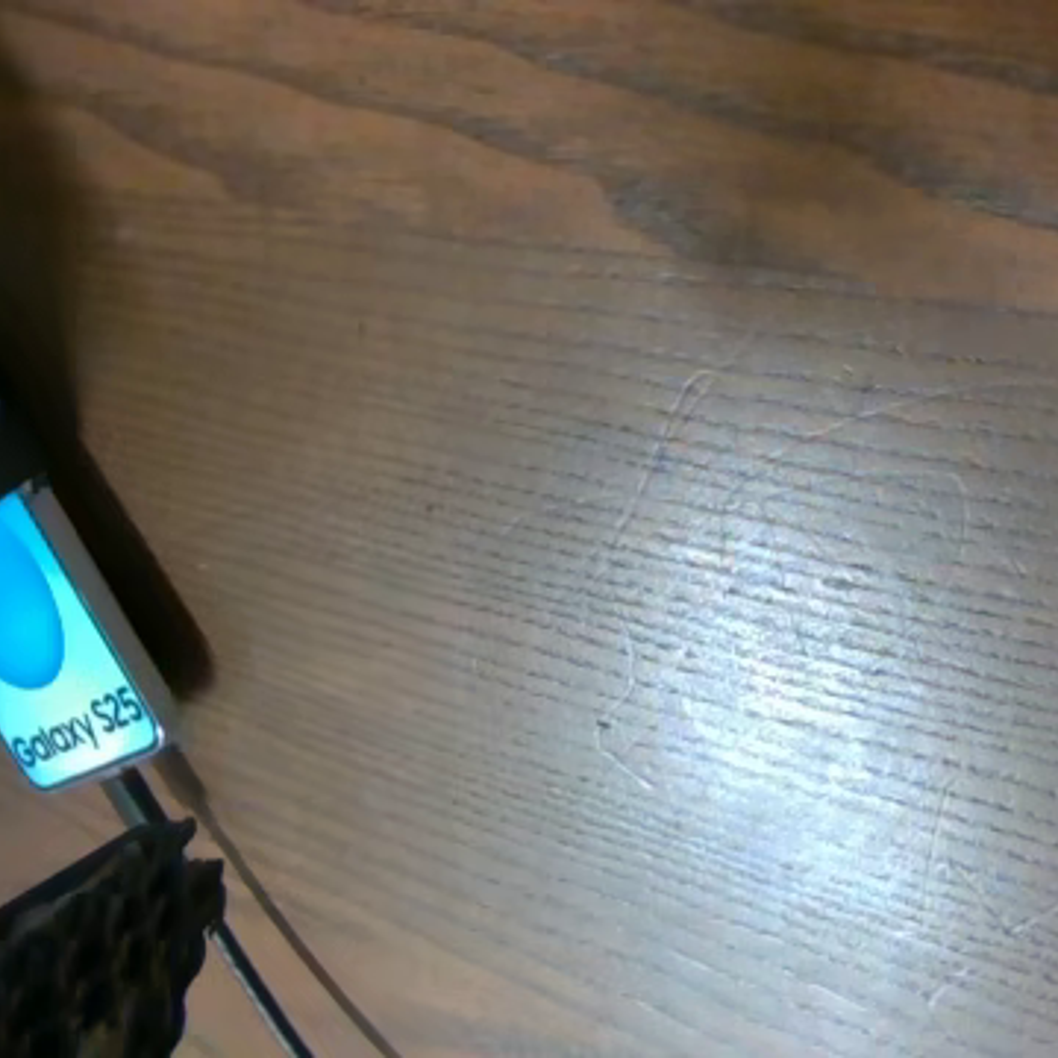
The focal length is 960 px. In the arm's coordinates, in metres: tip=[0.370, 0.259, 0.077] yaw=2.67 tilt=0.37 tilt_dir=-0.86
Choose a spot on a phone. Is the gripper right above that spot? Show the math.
Phone: pixel (27, 636)
Going straight down, the gripper lands at: (792, 596)
Gap right in the picture ≈ -0.180 m
Gap up in the picture ≈ -0.031 m
Picture right, in the arm's axes = (cos(yaw), sin(yaw)) = (cos(2.67), sin(2.67)) = (-0.891, 0.454)
Picture up, in the arm's axes = (-sin(yaw), cos(yaw)) = (-0.454, -0.891)
Move = gap right × picture right + gap up × picture up = -0.180 × (-0.891, 0.454) + (-0.031) × (-0.454, -0.891) = (0.174, -0.054) m
Goal = tip + move = (0.370, 0.259) + (0.174, -0.054) = (0.544, 0.205) m
Length of the move = √(0.174² + (-0.054)²) = 0.182 m
Lined up (within 0.02 m)? 0.182 ≥ 0.02, so no
